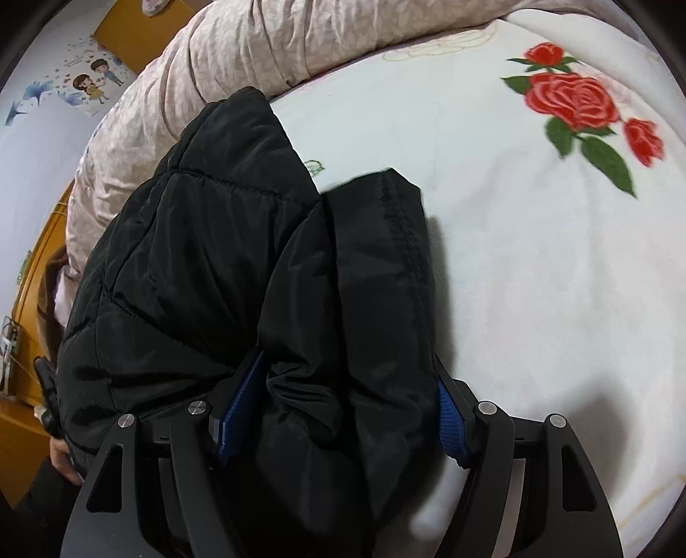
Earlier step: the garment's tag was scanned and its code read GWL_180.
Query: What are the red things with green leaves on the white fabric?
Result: Roses
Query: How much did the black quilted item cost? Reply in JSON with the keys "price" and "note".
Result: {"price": null, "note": "The photo doesn't show what it cost."}
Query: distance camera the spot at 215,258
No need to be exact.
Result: 0.11 m
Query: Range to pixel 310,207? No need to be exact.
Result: 0.11 m
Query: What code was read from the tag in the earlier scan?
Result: GWL_180
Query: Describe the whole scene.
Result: A gripper with black jaws and blue pads is at a piece of dark quilted clothing or fabric over a white sheet with a floral design. Pale patterned fabric is bunched up behind it. At the left there are orange-brown furniture, a light wall with cartoon decorations, and part of a person's hand.
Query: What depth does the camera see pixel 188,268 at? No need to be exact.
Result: 0.10 m
